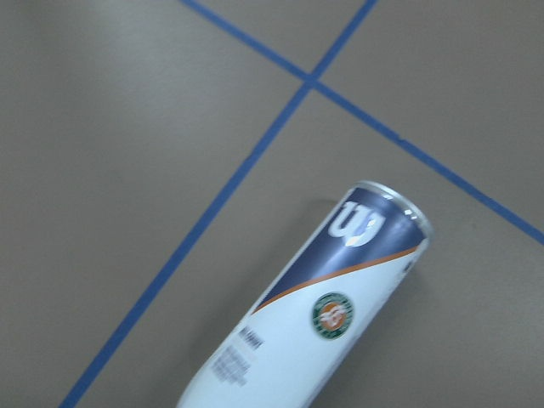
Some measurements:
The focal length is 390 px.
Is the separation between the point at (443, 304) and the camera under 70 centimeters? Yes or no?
yes
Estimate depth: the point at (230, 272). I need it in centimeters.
approximately 33.8 centimeters
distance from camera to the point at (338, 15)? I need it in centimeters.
approximately 40.5 centimeters
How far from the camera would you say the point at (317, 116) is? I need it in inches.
approximately 14.9 inches
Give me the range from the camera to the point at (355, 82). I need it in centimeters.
approximately 39.0 centimeters
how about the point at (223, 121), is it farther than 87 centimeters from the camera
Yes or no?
no
